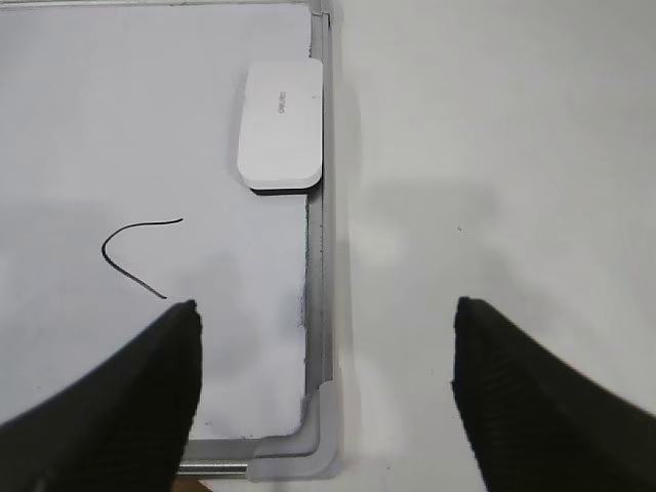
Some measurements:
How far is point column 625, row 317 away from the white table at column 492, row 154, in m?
~0.16 meters
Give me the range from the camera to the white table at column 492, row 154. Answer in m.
~0.41 meters
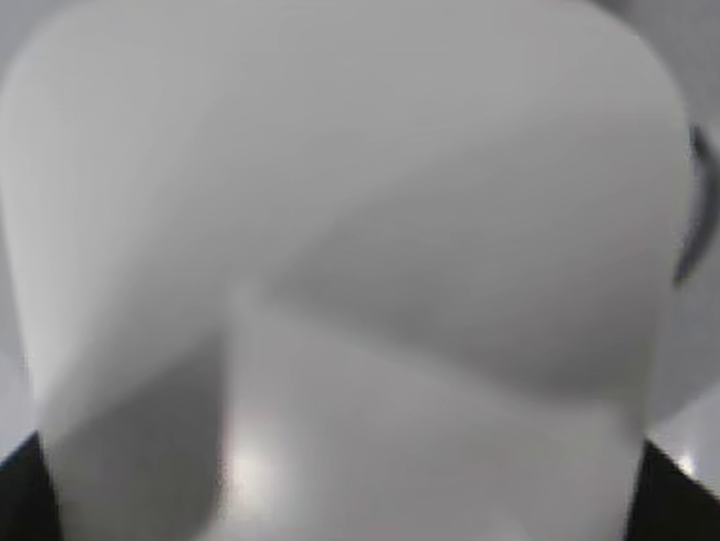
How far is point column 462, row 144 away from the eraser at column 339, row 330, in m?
~0.02 meters
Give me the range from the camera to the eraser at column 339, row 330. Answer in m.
~0.09 meters
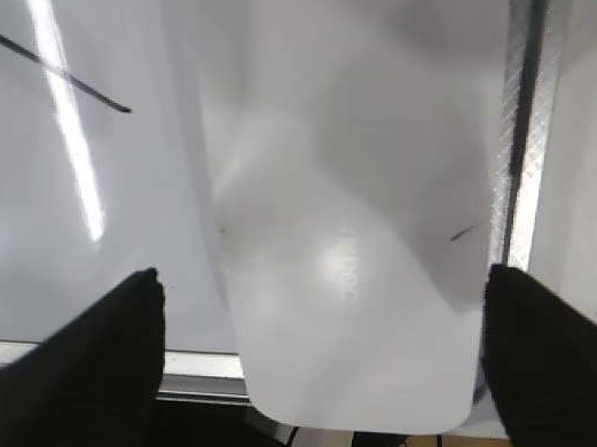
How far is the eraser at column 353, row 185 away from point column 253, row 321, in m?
~0.05 meters
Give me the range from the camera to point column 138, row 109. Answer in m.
~0.15 meters
